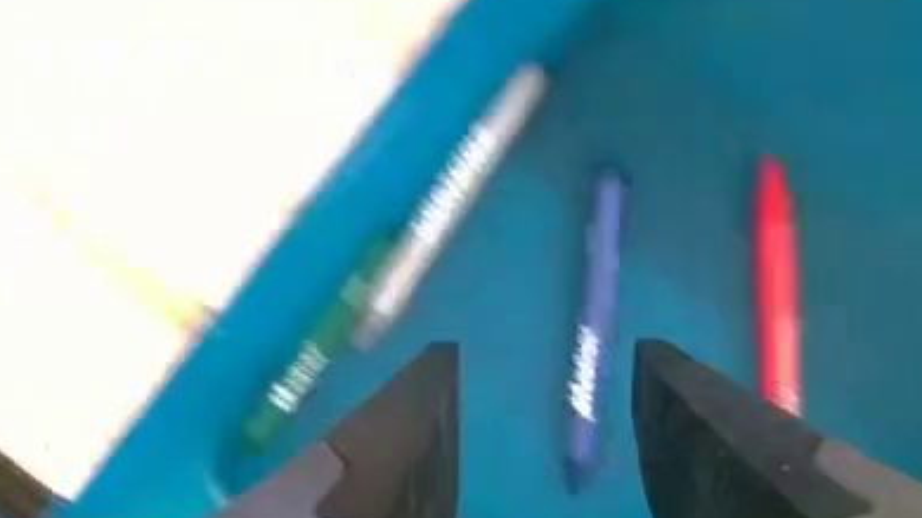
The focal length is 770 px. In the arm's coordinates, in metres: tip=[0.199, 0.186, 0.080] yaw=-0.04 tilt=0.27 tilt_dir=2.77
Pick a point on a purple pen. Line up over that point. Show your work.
Purple pen: pixel (601, 275)
Where the gripper would land: (616, 227)
Error right in the picture ≈ -0.004 m
Error up in the picture ≈ -0.012 m
Picture right, in the arm's axes = (cos(yaw), sin(yaw)) = (cos(-0.04), sin(-0.04)) = (0.999, -0.040)
Picture up, in the arm's axes = (-sin(yaw), cos(yaw)) = (0.040, 0.999)
Move = error right × picture right + error up × picture up = -0.004 × (0.999, -0.040) + (-0.012) × (0.040, 0.999) = (-0.004, -0.012) m
Target = tip + move = (0.199, 0.186) + (-0.004, -0.012) = (0.195, 0.174) m
Length of the move = √((-0.004)² + (-0.012)²) = 0.013 m
Lined up before moving (within 0.02 m)? 0.013 < 0.02, so yes
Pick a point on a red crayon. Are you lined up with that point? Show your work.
Red crayon: pixel (776, 273)
Where the gripper would land: (616, 227)
Error right in the picture ≈ 0.038 m
Error up in the picture ≈ -0.009 m
Picture right, in the arm's axes = (cos(yaw), sin(yaw)) = (cos(-0.04), sin(-0.04)) = (0.999, -0.040)
Picture up, in the arm's axes = (-sin(yaw), cos(yaw)) = (0.040, 0.999)
Move = error right × picture right + error up × picture up = 0.038 × (0.999, -0.040) + (-0.009) × (0.040, 0.999) = (0.038, -0.011) m
Target = tip + move = (0.199, 0.186) + (0.038, -0.011) = (0.237, 0.175) m
Length of the move = √(0.038² + (-0.011)²) = 0.040 m
Lined up (within 0.02 m)? 0.040 ≥ 0.02, so no
